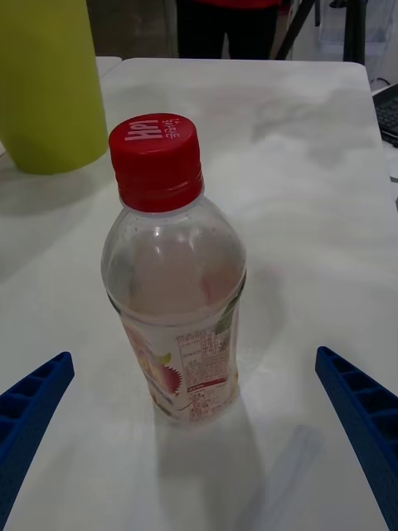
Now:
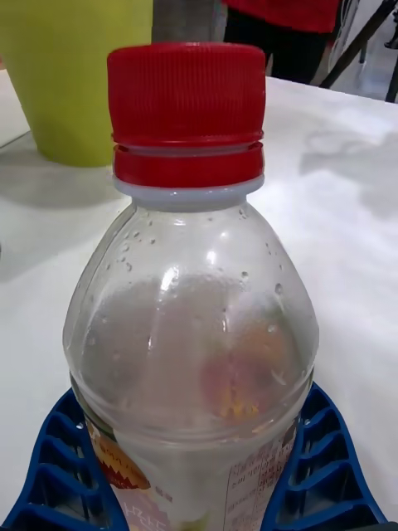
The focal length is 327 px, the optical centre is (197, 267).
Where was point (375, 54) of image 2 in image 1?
[329, 14]
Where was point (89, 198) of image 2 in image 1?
[68, 198]
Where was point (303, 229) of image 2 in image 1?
[256, 189]
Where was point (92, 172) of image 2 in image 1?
[67, 176]
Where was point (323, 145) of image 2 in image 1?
[273, 113]
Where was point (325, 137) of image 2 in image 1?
[274, 105]
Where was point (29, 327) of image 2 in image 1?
[33, 307]
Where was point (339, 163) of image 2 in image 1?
[287, 126]
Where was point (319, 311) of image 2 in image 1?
[273, 253]
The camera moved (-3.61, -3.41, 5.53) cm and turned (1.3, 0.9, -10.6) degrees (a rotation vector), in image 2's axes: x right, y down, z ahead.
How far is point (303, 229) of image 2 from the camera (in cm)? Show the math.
In image 1: (256, 189)
Lens distortion: small
With the camera's turn undone = (256, 189) rotated by (-1.3, -0.9, 10.6) degrees = (263, 209)
Shift in x = 263 - 303 = -40 px
Pixels from centre = 263 - 197 = 66 px
Depth = (focal length × move right - pixels from centre × move ahead) / shift = (327 × (-3.61) - 66 × 5.53) / (-40) = (-1180.47 - 364.98) / (-40) = -1545.45 / (-40) = 38.6 cm
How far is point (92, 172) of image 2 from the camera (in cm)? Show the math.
In image 1: (67, 176)
Lens distortion: small
With the camera's turn undone = (67, 176) rotated by (-1.3, -0.9, 10.6) degrees = (80, 161)
Shift in x = 80 - 92 = -12 px
Pixels from centre = 80 - 197 = -117 px
Depth = (focal length × move right - pixels from centre × move ahead) / shift = (327 × (-3.61) - (-117) × 5.53) / (-12) = (-1180.47 - (-647.01)) / (-12) = -533.46 / (-12) = 44.5 cm
